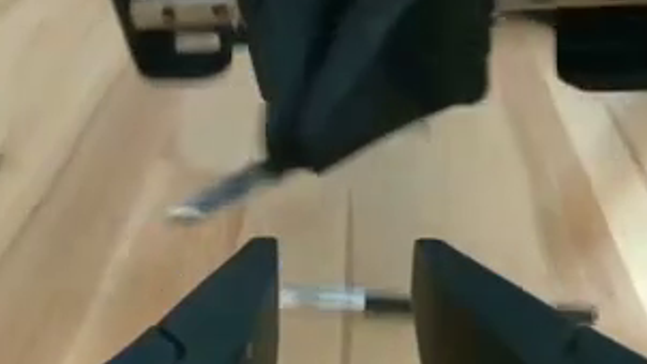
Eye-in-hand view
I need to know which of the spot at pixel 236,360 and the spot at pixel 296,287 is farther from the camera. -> the spot at pixel 296,287
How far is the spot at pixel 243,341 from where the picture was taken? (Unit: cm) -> 7.2 cm
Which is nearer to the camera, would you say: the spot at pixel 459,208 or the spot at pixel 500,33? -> the spot at pixel 459,208
